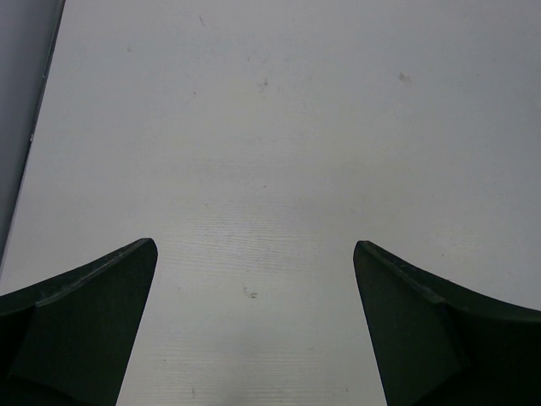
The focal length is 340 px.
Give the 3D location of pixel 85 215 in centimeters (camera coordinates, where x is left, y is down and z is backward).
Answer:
(21.8, 1.5, -39.0)

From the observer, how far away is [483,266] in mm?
397

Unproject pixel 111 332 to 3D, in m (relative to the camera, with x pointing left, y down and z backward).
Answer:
(0.051, 0.042, -0.106)

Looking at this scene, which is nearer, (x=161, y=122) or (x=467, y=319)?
(x=467, y=319)

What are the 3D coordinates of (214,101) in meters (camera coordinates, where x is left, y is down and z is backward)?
(0.073, -0.132, -0.435)

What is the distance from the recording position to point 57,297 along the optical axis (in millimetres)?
80

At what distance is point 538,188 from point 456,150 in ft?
0.370

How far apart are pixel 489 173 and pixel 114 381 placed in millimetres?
472

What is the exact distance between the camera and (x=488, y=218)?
0.412 metres

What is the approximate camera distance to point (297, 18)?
47.6 centimetres

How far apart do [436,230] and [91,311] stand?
40.1cm

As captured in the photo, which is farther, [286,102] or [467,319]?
[286,102]

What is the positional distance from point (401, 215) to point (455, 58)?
0.822 feet

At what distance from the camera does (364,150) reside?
428 millimetres

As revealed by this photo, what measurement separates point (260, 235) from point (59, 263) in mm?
232

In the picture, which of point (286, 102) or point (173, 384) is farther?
point (286, 102)

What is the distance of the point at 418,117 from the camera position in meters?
0.444

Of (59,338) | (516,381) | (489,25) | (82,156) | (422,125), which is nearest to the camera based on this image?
(516,381)

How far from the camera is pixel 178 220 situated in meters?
0.393

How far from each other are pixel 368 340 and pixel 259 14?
1.483ft

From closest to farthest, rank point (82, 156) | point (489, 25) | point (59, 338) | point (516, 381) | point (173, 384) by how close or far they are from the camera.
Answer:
point (516, 381), point (59, 338), point (173, 384), point (82, 156), point (489, 25)

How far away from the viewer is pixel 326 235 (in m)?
0.397

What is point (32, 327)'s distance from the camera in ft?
0.229
